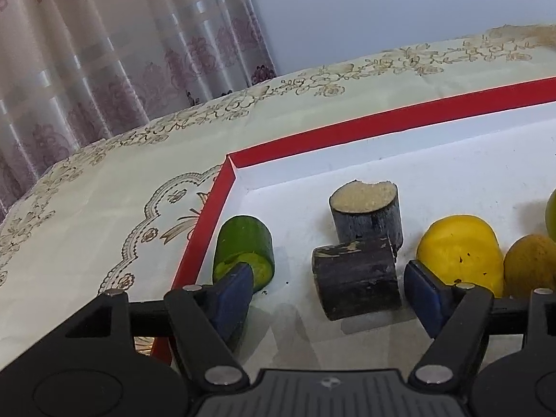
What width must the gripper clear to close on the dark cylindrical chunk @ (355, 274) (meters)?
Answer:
0.033 m
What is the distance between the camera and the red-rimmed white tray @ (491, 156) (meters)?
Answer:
0.233 m
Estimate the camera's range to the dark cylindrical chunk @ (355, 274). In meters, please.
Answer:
0.145 m
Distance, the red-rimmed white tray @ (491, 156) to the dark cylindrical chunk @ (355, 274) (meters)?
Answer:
0.146 m
